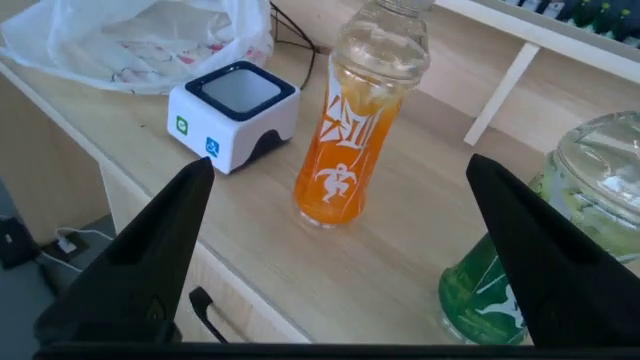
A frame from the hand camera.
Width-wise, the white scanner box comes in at 5.4 inches.
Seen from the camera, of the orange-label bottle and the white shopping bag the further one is the white shopping bag.
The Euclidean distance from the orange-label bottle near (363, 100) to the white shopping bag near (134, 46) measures 18.0 inches.
